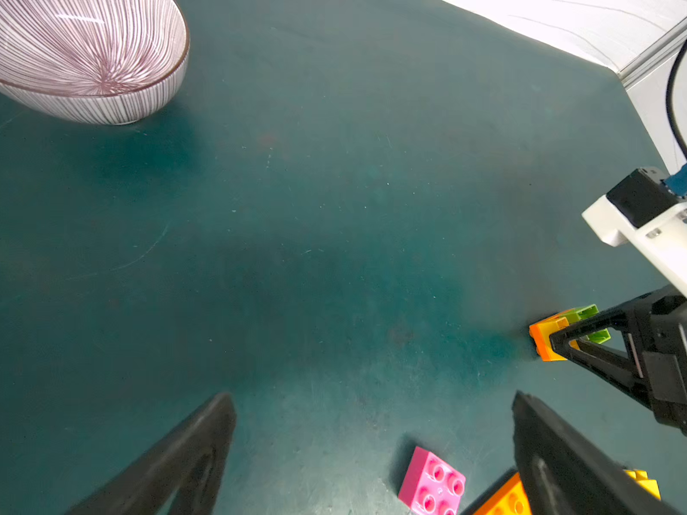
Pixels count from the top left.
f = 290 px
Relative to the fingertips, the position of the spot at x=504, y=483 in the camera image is lower.
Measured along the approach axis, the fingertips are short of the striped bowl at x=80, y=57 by 172 millimetres.
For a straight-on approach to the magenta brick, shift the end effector 36 millimetres to the right and 118 millimetres down.
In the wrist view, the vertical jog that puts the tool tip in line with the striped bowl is 110 millimetres up.
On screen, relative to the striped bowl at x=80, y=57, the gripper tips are lower.
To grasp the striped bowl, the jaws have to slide left.
